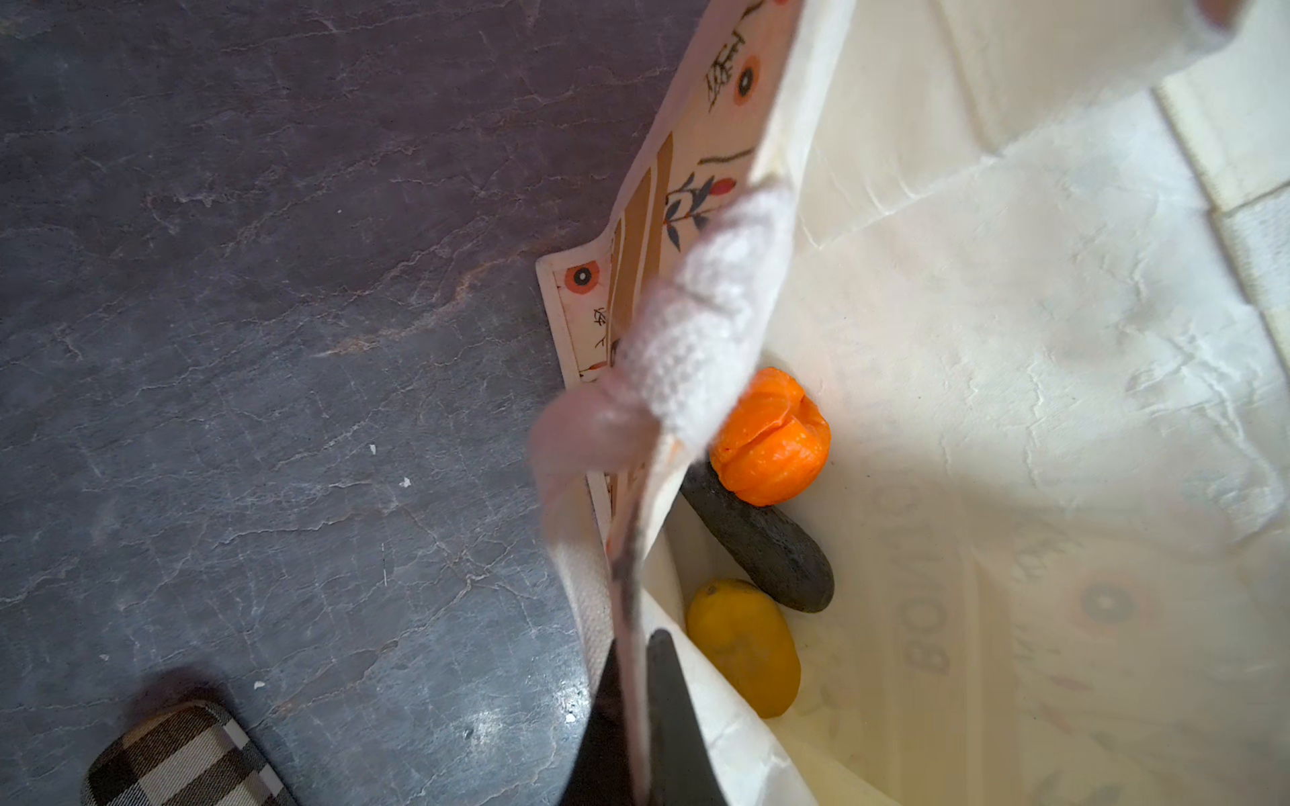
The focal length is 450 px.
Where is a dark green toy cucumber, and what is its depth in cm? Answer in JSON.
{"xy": [768, 544], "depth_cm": 26.8}
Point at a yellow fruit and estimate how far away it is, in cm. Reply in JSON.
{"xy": [736, 625], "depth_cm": 27.2}
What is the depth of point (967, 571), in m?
0.24
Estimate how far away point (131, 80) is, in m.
0.29
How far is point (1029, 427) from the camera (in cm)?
21.4
